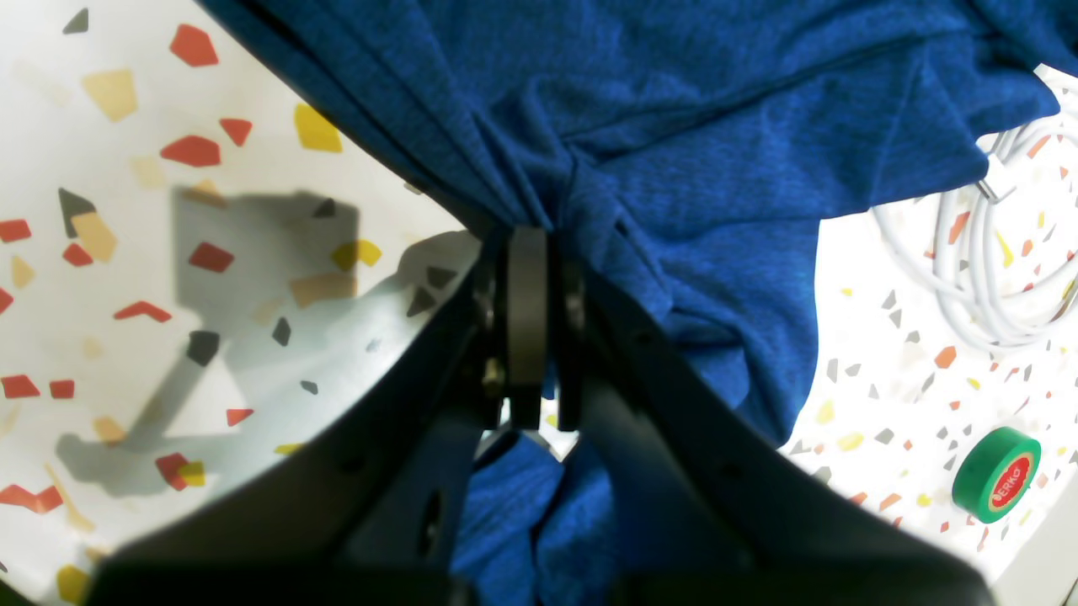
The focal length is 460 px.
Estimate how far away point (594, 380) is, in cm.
8.5
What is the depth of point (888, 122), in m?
0.137
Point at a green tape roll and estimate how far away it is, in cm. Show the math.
Pixel: (997, 475)
Opposite edges: (969, 513), (1024, 434)
Size in pixels = √((1024 − 969)² + (513 − 434)²) = 96 px
Actual size ≈ 5.2 cm
Depth = focal length × actual size ÷ size in pixels = 460 × 5.2 ÷ 96 = 24.9 cm
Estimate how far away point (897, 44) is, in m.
0.137
